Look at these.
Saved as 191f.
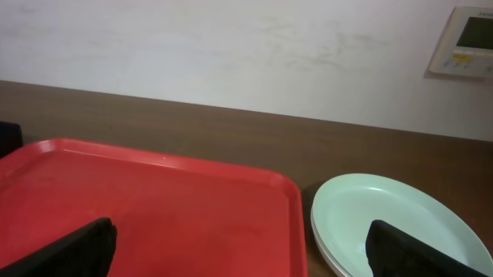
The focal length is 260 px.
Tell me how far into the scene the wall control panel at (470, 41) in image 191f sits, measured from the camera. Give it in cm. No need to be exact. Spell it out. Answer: Fifty-one centimetres
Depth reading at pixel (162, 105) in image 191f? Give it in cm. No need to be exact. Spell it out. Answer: Sixty-one centimetres
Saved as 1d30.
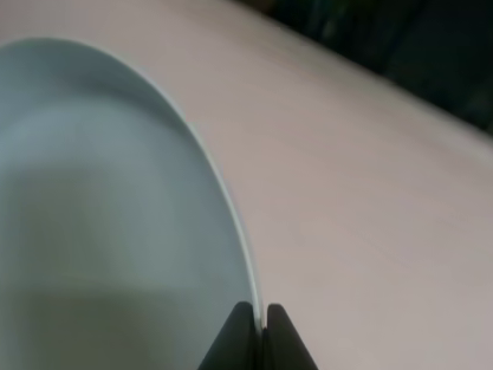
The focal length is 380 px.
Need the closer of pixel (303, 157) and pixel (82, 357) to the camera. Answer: Pixel (82, 357)
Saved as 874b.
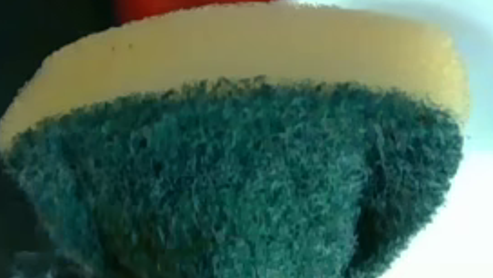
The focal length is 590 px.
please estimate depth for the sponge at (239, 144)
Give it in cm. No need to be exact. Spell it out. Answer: Six centimetres
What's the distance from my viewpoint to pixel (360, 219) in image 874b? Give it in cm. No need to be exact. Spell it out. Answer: Seven centimetres
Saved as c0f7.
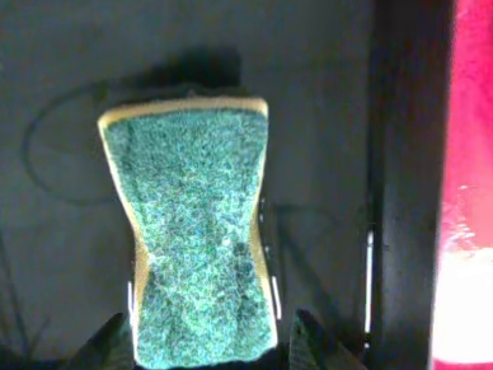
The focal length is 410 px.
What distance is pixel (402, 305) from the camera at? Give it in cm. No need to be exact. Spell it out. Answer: Sixteen centimetres
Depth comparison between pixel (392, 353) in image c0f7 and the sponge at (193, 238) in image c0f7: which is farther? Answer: Pixel (392, 353) in image c0f7
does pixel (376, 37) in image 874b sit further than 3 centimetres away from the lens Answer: Yes
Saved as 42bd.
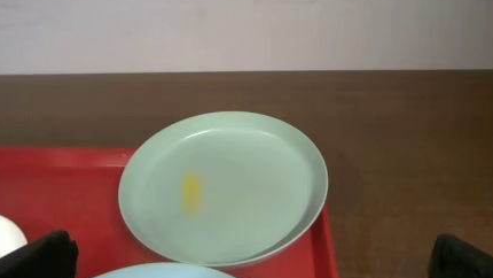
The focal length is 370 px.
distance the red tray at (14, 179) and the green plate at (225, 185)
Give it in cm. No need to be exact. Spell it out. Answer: Twenty-two centimetres
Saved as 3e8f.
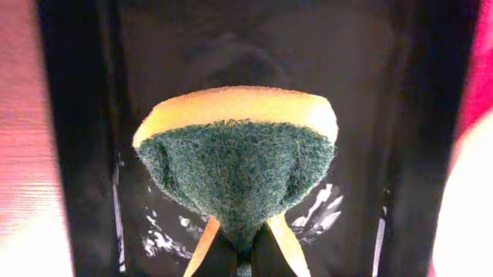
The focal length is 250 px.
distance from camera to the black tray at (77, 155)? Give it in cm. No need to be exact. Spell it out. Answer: Thirteen centimetres
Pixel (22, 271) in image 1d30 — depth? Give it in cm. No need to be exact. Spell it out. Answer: Fifteen centimetres
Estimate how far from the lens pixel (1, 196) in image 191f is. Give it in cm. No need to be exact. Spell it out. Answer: Thirty-one centimetres
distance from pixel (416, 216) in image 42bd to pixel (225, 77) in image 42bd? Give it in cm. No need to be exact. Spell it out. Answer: Thirty-six centimetres
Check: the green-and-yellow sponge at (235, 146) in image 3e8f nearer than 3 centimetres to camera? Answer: No
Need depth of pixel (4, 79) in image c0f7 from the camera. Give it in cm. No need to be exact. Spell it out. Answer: Fourteen centimetres
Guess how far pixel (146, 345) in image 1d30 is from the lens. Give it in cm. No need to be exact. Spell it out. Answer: Thirteen centimetres
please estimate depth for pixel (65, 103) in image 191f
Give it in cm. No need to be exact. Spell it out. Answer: Fifty-six centimetres
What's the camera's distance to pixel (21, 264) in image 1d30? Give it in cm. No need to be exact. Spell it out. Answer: Fifteen centimetres
